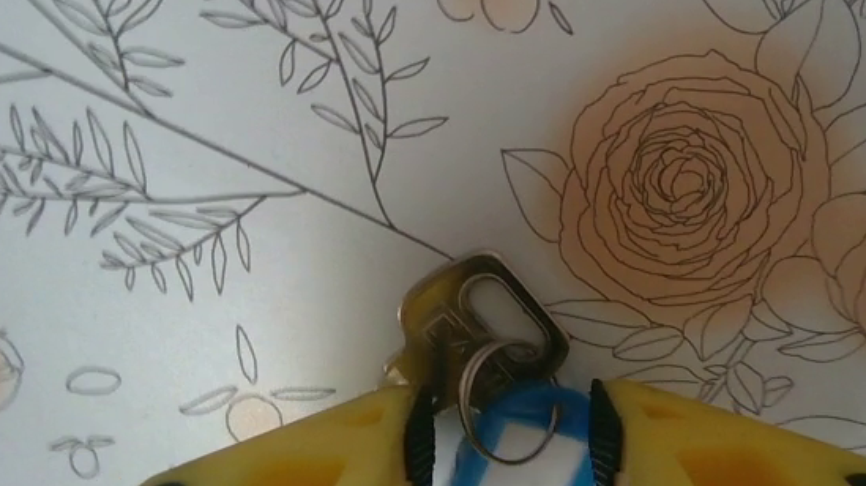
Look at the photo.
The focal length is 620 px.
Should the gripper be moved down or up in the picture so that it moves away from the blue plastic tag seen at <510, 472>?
Up
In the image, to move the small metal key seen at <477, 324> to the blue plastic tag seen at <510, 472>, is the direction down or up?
Down
